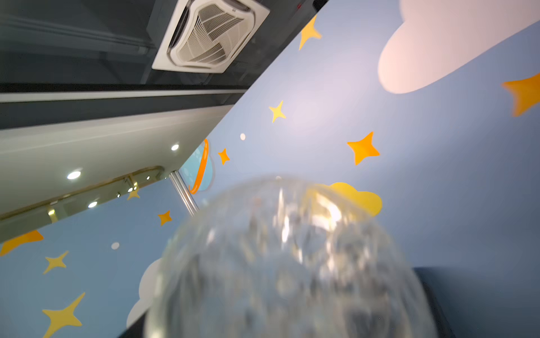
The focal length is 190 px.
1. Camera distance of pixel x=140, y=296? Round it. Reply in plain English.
The depth of pixel x=140, y=296 is 0.64 meters.
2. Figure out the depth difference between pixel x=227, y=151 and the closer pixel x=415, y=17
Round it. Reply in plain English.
With pixel x=415, y=17 set to zero depth, pixel x=227, y=151 sits at 0.33 meters.
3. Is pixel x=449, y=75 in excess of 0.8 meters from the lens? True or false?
False
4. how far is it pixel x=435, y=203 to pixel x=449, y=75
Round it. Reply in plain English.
Pixel x=435, y=203 and pixel x=449, y=75 sit about 0.23 meters from each other.
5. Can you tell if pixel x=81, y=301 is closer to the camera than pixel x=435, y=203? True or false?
False
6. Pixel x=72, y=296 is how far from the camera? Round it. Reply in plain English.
Pixel x=72, y=296 is at a depth of 0.55 meters.
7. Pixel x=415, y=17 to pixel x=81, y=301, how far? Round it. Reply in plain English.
Measured in 3D, the distance from pixel x=415, y=17 to pixel x=81, y=301 is 1.06 meters.
